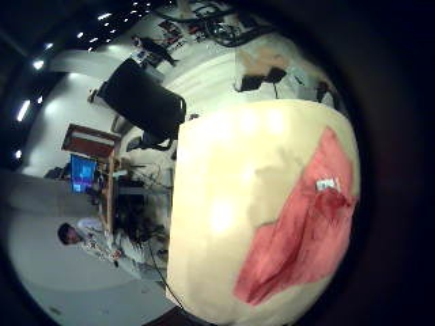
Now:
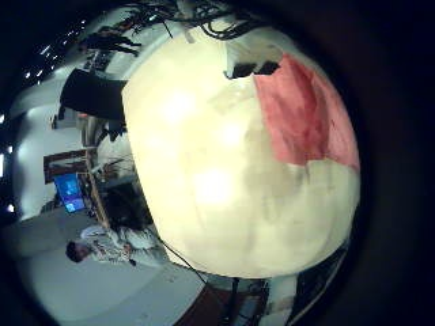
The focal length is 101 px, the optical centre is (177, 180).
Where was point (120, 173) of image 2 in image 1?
[135, 174]
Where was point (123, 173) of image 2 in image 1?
[138, 176]
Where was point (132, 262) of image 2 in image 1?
[115, 264]
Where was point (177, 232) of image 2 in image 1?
[185, 289]
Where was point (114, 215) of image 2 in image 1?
[116, 212]
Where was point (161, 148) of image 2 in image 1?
[206, 237]
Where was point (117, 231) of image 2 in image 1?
[114, 233]
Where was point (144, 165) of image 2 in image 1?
[181, 233]
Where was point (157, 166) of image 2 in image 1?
[194, 245]
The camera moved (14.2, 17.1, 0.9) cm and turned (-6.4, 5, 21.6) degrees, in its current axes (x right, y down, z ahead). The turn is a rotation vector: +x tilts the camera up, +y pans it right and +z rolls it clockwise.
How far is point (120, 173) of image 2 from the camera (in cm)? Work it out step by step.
In image 1: (135, 174)
Lens distortion: too large to triangulate
Depth by eye: about 211.5 cm
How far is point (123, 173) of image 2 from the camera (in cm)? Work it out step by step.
In image 1: (138, 176)
Lens distortion: too large to triangulate
Depth by eye: about 203.4 cm
